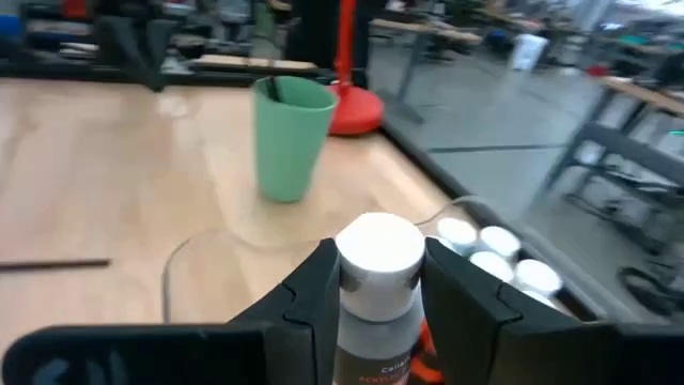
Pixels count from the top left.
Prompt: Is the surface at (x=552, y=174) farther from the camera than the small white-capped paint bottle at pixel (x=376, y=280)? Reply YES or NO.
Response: YES.

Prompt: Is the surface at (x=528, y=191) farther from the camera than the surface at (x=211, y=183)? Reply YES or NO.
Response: YES.

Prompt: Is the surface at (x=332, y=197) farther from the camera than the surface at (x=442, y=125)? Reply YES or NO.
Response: NO.

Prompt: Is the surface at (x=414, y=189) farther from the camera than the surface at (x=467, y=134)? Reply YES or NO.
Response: NO.

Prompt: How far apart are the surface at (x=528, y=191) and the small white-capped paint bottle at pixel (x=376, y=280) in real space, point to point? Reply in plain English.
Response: It comes to 8.9 feet.

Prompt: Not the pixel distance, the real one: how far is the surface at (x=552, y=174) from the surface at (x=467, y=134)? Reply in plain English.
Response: The distance is about 2.6 feet.

